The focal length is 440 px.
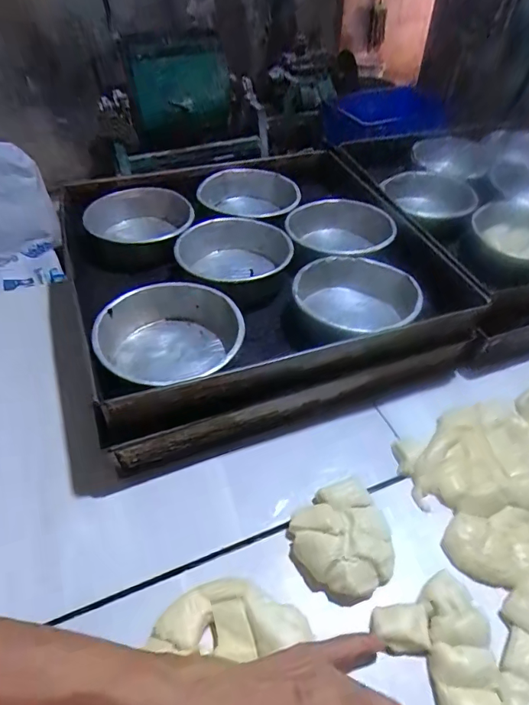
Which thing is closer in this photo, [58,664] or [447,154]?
[58,664]

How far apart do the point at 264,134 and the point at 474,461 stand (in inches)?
101.00

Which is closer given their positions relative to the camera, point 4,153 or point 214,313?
point 214,313

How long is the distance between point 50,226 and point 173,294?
4.967ft

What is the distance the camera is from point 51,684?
0.278 m

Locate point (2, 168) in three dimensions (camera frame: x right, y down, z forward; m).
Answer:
(-0.941, -0.661, 1.579)

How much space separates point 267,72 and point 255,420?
8.321ft

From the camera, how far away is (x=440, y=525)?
44.5 cm

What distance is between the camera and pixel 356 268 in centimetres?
59.9

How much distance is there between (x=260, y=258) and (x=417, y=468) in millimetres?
377

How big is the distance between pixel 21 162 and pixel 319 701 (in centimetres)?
178.0

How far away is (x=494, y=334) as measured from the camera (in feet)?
1.887

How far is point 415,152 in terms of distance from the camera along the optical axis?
2.810 feet

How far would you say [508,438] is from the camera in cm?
50.0

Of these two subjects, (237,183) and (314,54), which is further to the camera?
(314,54)

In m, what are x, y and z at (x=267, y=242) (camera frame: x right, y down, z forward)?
(0.004, -0.169, 0.673)

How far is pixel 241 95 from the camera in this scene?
2.492 m

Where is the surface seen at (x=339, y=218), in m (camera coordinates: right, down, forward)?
(0.120, -0.215, 0.705)

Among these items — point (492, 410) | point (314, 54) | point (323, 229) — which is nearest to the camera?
point (492, 410)

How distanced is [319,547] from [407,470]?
0.464 feet

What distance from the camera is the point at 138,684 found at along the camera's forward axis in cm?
28.8

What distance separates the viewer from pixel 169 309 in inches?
21.81

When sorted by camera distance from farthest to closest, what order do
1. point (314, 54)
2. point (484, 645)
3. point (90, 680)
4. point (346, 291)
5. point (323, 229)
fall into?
point (314, 54) → point (323, 229) → point (346, 291) → point (484, 645) → point (90, 680)
